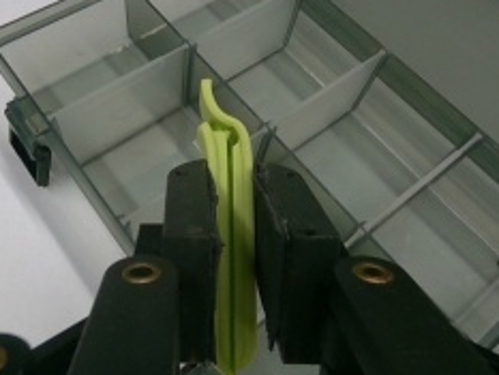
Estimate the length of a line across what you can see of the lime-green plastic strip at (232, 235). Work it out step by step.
Physical span: about 4.8 cm
Edge pixels: (223, 110), (243, 367)
Span in the image = sqrt((243 - 223)^2 + (367 - 110)^2) = 258 px
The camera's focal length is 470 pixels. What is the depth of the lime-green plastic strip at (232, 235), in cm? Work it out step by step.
Distance from the camera = focal length * physical span / span in the image = 470 * 4.8 / 258 = 8.7 cm
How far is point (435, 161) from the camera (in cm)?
20.3
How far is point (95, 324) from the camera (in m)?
0.06
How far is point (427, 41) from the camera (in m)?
0.24
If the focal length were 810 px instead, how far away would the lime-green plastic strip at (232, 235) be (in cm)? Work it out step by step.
Distance from the camera = focal length * physical span / span in the image = 810 * 4.8 / 258 = 15.1 cm
